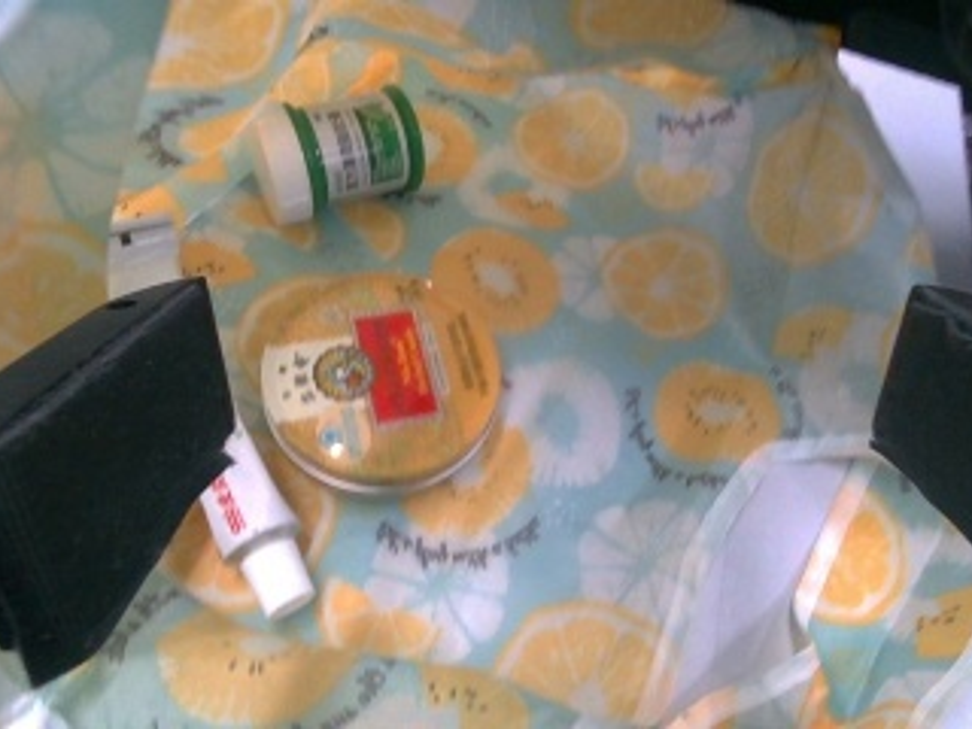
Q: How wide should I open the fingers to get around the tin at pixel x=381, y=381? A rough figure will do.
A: 7 cm
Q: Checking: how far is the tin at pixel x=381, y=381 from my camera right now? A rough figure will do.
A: 19 cm
